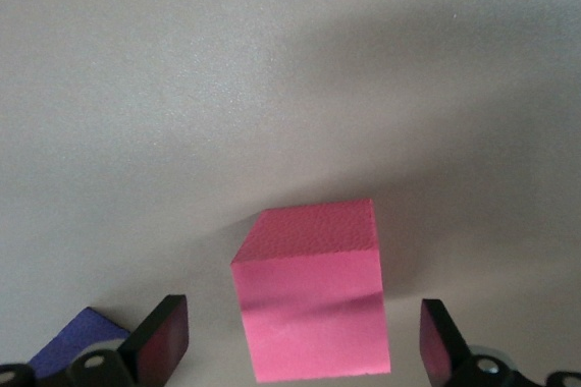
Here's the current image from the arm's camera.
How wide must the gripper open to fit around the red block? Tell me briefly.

About 2.3 in.

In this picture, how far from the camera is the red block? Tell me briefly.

Roughly 6.3 in.

